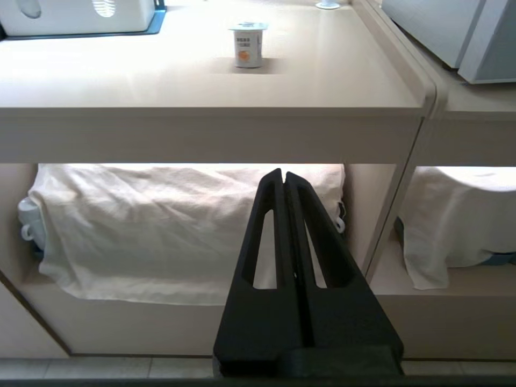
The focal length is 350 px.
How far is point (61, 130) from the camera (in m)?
0.510
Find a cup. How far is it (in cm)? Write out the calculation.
Position in the image: (248, 45)
Edges: (248, 22), (248, 67)
Size in the image = 67 - 22 = 45 px
True size ≈ 6.7 cm
Depth = focal length * true size / size in the image = 350 * 6.7 / 45 = 52.1 cm
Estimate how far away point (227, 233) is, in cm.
80.5
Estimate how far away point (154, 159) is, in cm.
55.0
